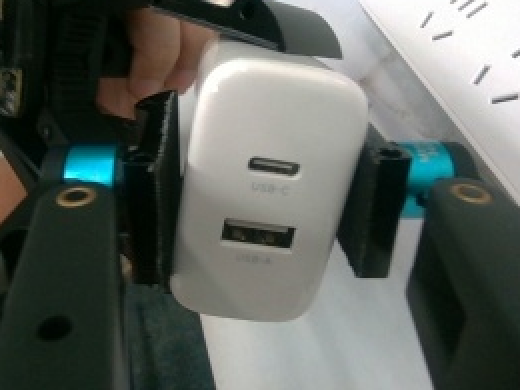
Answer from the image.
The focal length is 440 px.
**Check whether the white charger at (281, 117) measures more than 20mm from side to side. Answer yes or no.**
Yes.

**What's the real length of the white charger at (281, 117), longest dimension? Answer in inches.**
2.3in.

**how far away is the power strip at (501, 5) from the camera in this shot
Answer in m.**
0.157m.

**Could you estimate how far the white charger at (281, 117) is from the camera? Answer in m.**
0.085m.

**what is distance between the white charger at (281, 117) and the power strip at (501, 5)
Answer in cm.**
12.5cm.

